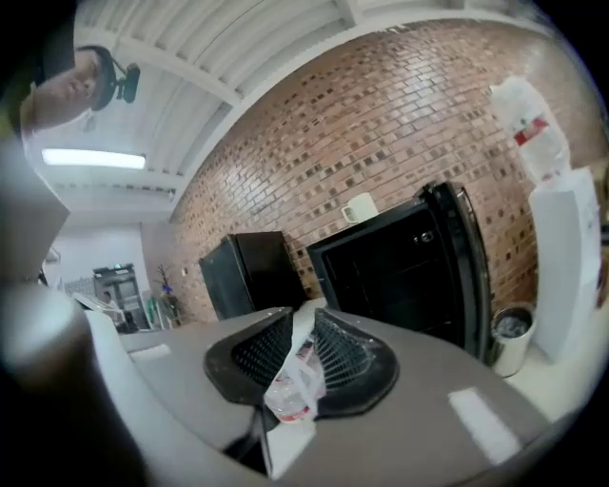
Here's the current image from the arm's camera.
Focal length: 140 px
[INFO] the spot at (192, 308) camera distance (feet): 5.8
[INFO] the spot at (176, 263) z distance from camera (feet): 6.2
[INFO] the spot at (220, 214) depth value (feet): 4.0
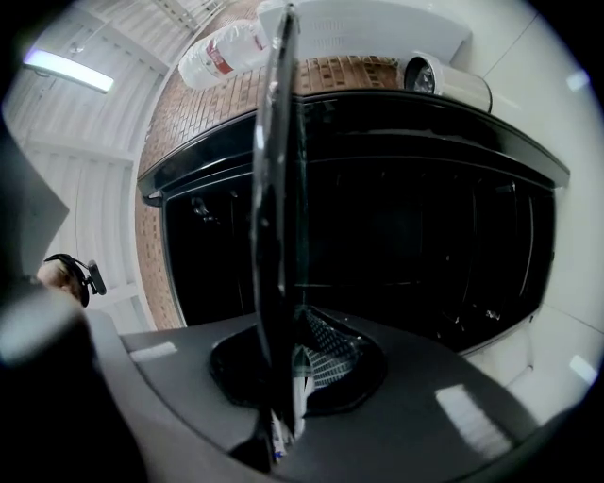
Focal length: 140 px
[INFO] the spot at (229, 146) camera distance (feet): 0.5
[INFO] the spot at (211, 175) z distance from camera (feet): 0.6
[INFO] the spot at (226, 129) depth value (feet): 0.4
